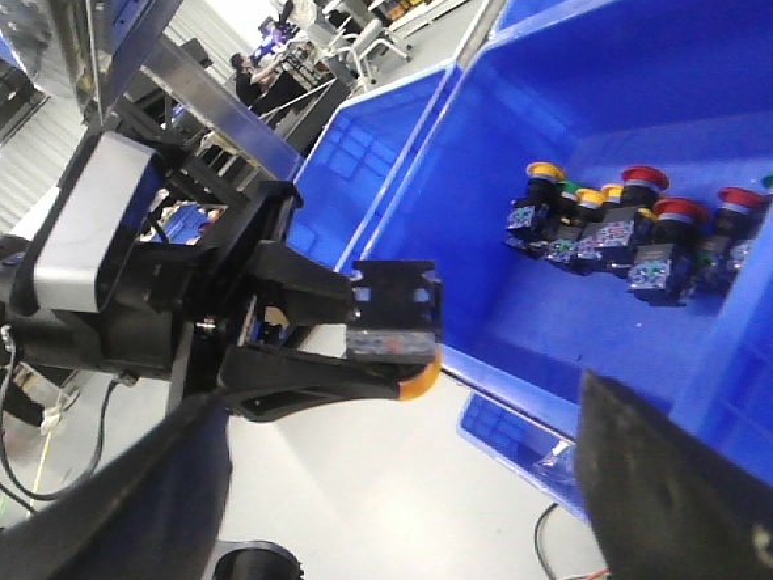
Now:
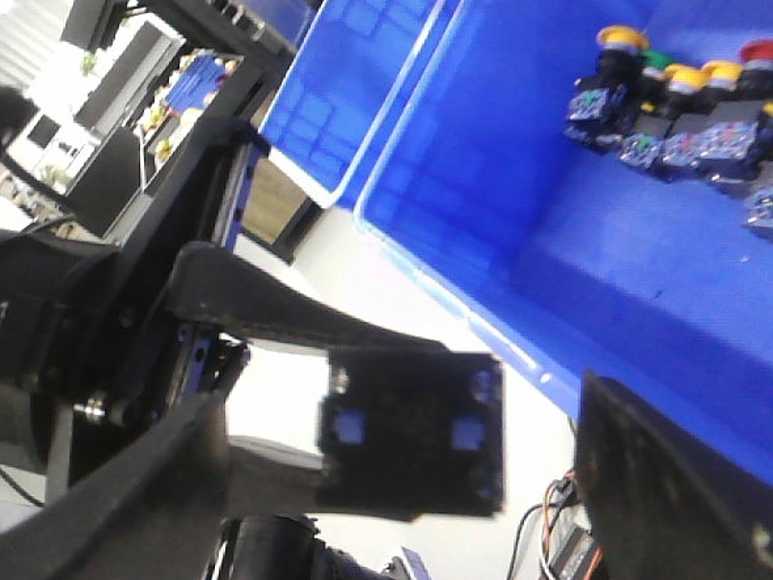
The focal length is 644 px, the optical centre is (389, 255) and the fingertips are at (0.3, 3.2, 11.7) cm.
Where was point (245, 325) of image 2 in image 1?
[295, 282]
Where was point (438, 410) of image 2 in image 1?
[407, 285]
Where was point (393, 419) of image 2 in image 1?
[384, 290]
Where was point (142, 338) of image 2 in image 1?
[229, 296]
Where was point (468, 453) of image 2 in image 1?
[421, 303]
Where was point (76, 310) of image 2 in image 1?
[201, 269]
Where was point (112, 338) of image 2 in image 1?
[213, 293]
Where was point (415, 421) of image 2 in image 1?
[395, 290]
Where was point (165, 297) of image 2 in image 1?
[246, 271]
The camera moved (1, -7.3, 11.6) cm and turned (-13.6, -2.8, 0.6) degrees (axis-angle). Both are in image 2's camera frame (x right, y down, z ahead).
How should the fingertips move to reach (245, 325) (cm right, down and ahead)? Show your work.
In image 1: (295, 282)
Lens distortion: small
Corrected for the turn = (295, 282) rotated by (13.6, 2.8, -0.6) degrees = (325, 129)
Parallax in y = 129 − 325 = -196 px
Pixels from centre = 129 − 255 = -126 px
Depth = (focal length × move down − pixels from centre × move ahead) / parallax = (644 × (-7.3) − (-126) × 11.6) / (-196) = (-4701.2 − (-1461.6)) / (-196) = -3239.6 / (-196) = 16.5 cm
Right of the camera = (x − centre x) × depth / focal length = (245 − 389) × 16.5 / 644 = -3.7 cm
Down from the camera = (y − centre y) × depth / focal length = (325 − 255) × 16.5 / 644 = 1.8 cm
Offset = (right, down, depth) − fingertips = (-3.7, 1.8, 16.5) − (0.3, 3.2, 11.7) = (-4.0, -1.4, 4.8) cm
Between the fingers? no
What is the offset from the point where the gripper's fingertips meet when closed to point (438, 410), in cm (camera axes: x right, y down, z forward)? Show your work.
In image 1: (407, 285)
Lens distortion: small
Corrected for the turn = (407, 285) rotated by (13.6, 2.8, -0.6) degrees = (439, 130)
Parallax in y = 130 − 410 = -280 px
Pixels from centre = 130 − 255 = -125 px
Depth = (focal length × move down − pixels from centre × move ahead) / parallax = (644 × (-7.3) − (-125) × 11.6) / (-280) = (-4701.2 − (-1450)) / (-280) = -3251.2 / (-280) = 11.6 cm
Right of the camera = (x − centre x) × depth / focal length = (438 − 389) × 11.6 / 644 = 0.9 cm
Down from the camera = (y − centre y) × depth / focal length = (410 − 255) × 11.6 / 644 = 2.8 cm
Offset = (right, down, depth) − fingertips = (0.9, 2.8, 11.6) − (0.3, 3.2, 11.7) = (0.6, -0.4, -0.1) cm
Between the fingers? yes
